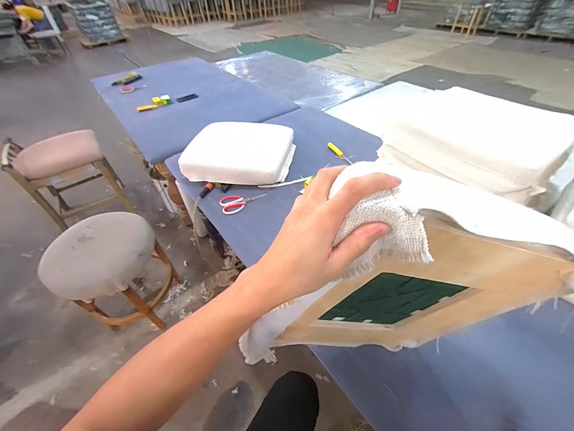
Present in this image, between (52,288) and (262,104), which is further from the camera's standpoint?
(262,104)

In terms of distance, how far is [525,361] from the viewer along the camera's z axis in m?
0.662

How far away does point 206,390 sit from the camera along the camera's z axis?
48.24 inches

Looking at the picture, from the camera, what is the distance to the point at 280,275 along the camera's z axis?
0.787 ft

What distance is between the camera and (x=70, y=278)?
44.32 inches

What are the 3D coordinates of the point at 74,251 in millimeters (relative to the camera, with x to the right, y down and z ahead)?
(-992, 168, 1196)

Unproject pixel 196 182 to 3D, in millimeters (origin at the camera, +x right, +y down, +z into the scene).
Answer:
(-421, -152, 1192)

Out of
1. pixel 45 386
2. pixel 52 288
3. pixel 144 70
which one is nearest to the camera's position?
pixel 52 288

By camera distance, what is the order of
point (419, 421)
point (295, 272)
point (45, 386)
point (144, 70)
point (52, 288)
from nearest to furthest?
point (295, 272)
point (419, 421)
point (52, 288)
point (45, 386)
point (144, 70)

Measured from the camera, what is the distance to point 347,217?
0.243 meters

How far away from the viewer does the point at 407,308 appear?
0.508 m

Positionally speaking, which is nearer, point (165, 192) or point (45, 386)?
point (45, 386)

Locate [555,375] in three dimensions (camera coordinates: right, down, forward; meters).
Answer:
(0.661, 0.393, 0.629)

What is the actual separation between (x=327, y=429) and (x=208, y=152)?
139.7 cm

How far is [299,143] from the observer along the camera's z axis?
1402 mm

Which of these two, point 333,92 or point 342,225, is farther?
point 333,92

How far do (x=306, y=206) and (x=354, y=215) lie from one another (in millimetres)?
51

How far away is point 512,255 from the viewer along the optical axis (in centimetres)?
32.2

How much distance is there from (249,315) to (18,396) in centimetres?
185.9

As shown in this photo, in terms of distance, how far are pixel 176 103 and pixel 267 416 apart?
6.612 feet

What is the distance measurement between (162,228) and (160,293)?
82.4cm

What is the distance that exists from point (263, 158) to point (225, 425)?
123.0 centimetres

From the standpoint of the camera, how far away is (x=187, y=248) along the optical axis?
1.939m
